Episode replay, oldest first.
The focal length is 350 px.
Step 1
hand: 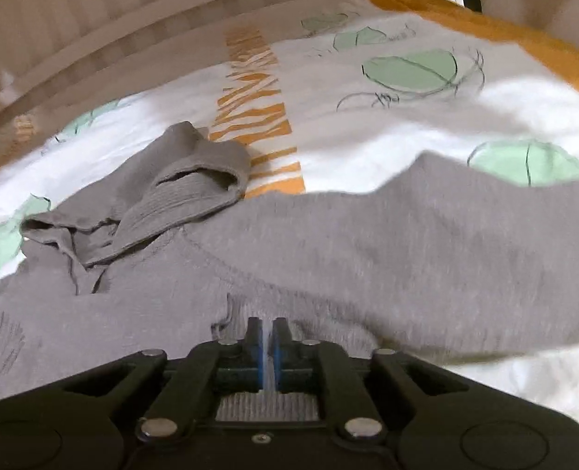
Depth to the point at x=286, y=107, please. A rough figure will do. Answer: 397mm.
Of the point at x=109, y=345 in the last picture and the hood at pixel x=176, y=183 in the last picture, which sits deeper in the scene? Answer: The hood at pixel x=176, y=183 in the last picture.
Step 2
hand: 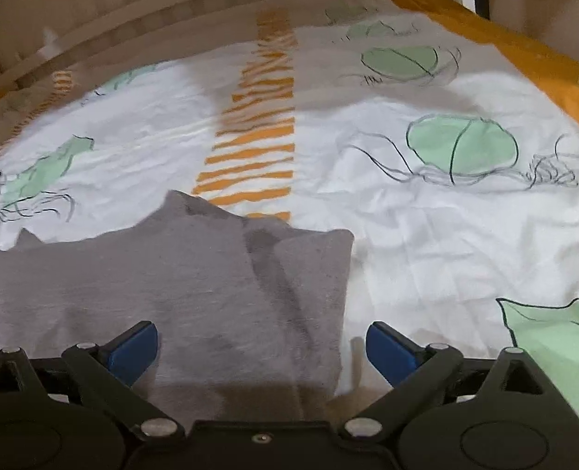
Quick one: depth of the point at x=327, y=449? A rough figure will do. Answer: 51mm.
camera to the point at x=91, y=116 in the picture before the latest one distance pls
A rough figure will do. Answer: 704mm.
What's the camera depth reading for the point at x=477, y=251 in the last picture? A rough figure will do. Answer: 188mm.
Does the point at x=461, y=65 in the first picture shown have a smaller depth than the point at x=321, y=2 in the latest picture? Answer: Yes.
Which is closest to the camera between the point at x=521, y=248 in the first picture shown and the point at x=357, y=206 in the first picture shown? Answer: The point at x=521, y=248 in the first picture shown.
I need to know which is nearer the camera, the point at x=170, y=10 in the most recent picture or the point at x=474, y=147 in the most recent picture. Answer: The point at x=474, y=147 in the most recent picture.
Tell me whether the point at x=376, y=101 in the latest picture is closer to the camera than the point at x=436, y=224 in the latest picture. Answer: No.
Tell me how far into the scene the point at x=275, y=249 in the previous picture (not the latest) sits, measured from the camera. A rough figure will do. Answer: 207mm.
